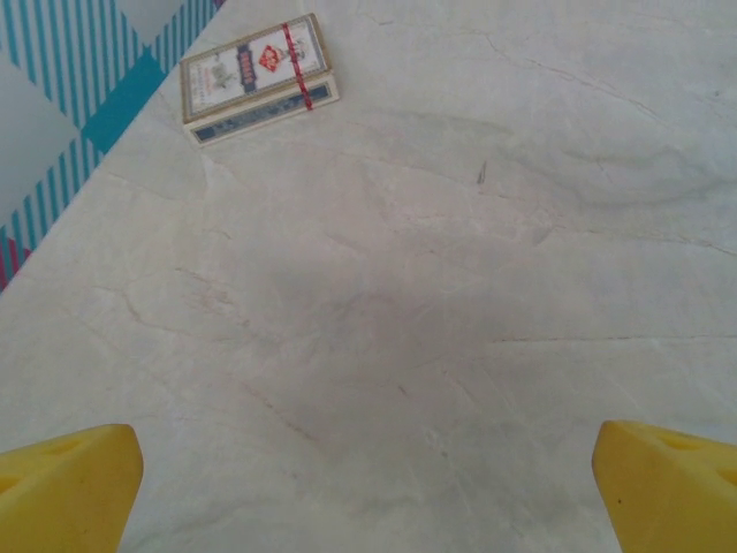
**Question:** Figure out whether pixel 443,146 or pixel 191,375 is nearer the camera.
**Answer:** Pixel 191,375.

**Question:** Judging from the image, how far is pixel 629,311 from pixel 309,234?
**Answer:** 14.0 cm.

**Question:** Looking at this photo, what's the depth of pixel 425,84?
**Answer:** 24.9 cm.

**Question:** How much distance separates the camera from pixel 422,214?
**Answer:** 21.0 cm.

